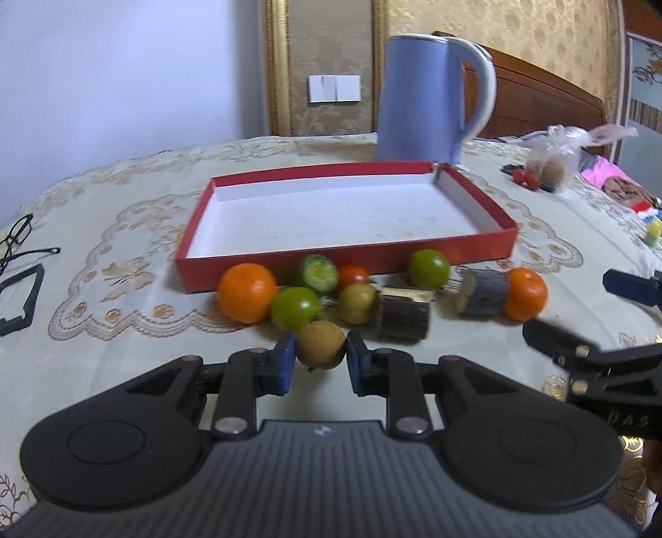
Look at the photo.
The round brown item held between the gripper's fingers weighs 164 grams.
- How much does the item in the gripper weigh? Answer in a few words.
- 164 grams
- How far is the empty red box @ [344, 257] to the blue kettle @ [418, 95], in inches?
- Approximately 12.0 inches
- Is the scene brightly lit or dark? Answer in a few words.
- Brightly lit
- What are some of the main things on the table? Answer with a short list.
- Box, pitcher, round fruits, plastic bag
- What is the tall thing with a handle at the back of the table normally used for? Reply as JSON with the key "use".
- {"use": "holding and pouring liquids"}
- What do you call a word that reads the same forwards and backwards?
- A word that reads the same in both directions is called a palindrome.
